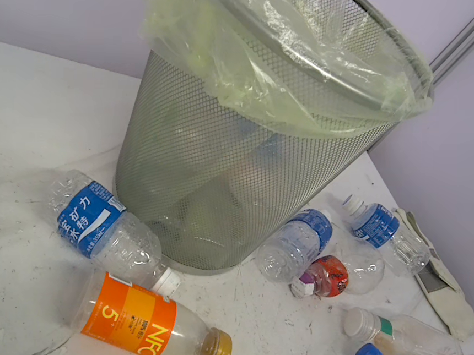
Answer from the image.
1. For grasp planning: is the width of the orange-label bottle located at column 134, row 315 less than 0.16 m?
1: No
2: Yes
2: Yes
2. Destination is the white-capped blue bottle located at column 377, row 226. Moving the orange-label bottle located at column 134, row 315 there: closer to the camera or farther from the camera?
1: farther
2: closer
1: farther
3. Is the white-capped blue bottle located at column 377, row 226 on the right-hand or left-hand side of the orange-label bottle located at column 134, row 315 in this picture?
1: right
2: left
1: right
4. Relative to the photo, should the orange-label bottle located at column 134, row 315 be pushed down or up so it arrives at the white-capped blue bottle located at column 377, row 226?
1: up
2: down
1: up
